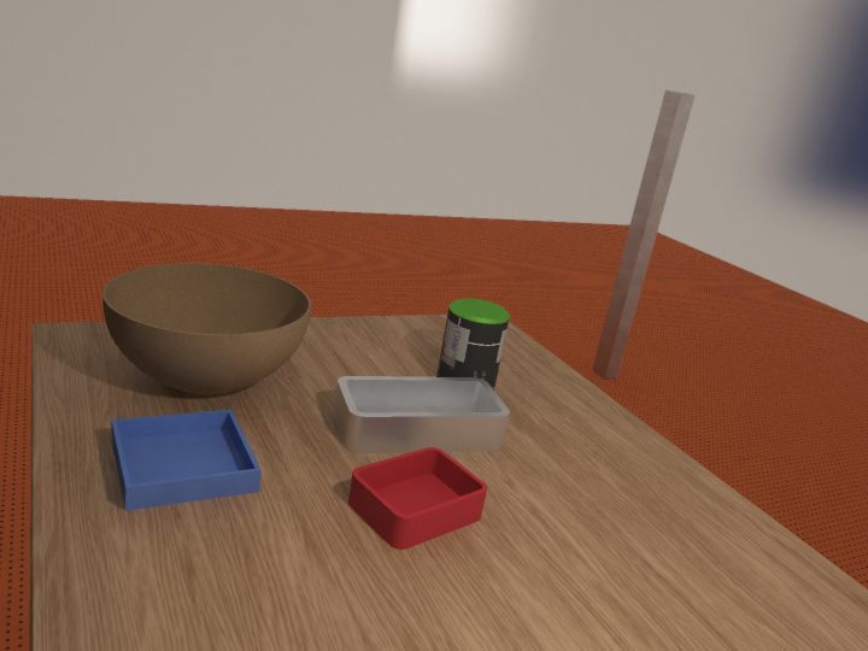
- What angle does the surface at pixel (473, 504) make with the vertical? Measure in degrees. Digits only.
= 0
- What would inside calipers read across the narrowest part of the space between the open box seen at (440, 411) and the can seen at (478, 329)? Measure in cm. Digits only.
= 1.5
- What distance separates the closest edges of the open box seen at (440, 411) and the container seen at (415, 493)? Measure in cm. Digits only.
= 4.1
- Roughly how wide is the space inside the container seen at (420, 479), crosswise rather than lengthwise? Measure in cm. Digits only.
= 7.3
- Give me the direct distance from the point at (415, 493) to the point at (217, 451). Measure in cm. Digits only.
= 19.4
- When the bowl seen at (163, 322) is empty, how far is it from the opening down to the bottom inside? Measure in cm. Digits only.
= 9.6
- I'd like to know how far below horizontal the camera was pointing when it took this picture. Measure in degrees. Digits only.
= 21
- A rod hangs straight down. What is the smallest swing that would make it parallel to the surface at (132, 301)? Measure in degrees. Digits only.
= 18
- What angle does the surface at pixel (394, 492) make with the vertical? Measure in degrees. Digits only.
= 90
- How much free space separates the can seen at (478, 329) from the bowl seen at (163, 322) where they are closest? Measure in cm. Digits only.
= 16.4
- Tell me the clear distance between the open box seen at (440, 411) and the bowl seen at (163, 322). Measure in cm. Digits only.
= 5.7
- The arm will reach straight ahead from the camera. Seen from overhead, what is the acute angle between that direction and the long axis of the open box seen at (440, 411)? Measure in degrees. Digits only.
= 69
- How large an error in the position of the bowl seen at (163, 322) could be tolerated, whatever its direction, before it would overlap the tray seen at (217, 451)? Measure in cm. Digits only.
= 3.1
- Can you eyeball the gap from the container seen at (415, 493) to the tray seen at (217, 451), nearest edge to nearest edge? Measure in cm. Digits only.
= 8.0
